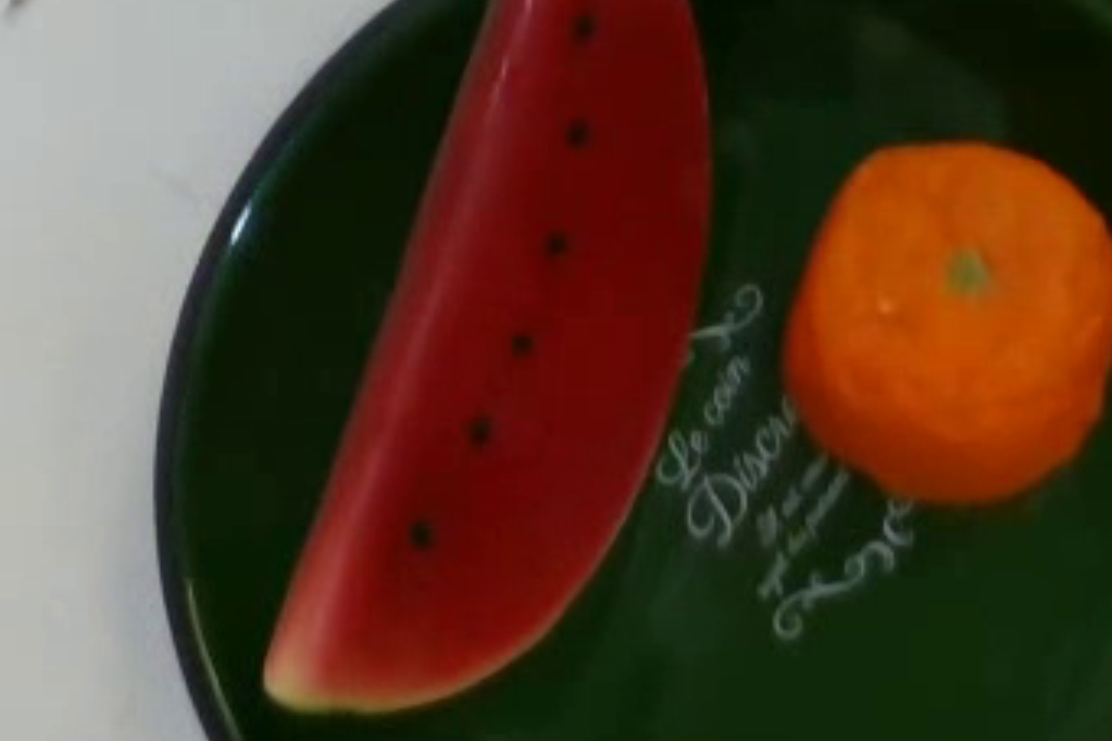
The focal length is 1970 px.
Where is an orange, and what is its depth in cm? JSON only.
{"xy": [953, 324], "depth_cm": 33.5}
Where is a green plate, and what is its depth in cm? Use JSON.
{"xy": [1045, 719], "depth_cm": 36.9}
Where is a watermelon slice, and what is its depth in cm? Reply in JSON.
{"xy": [513, 298], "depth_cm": 33.8}
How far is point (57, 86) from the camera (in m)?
0.43
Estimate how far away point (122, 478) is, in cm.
41.4
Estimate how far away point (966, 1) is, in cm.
37.4
